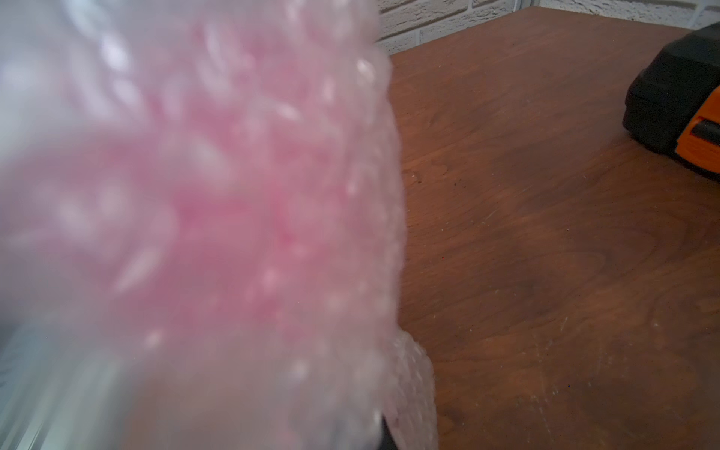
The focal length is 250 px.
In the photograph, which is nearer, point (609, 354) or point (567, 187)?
point (609, 354)

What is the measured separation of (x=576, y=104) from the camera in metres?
0.258

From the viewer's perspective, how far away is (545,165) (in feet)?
0.712

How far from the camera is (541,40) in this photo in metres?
0.366

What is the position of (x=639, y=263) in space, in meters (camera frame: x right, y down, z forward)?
(0.177, 0.024, 0.152)

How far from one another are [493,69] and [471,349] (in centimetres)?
35.4

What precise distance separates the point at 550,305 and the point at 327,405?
148 millimetres

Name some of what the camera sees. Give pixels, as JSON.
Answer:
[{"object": "black tool case", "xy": [678, 108]}]

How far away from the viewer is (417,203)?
22.5 centimetres

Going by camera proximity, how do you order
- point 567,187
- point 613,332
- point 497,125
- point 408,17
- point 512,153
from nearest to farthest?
point 613,332 < point 567,187 < point 512,153 < point 497,125 < point 408,17

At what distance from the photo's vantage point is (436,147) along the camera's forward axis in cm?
26.7

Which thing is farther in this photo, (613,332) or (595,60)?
(595,60)

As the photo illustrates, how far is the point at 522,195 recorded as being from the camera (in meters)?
0.203

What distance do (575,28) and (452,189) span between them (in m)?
0.362

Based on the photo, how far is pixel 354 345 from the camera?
0.200ft

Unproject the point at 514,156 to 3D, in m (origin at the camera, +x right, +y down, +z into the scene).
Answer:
(0.154, -0.056, 0.233)

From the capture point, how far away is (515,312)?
0.151m

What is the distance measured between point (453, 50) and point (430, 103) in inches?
6.41
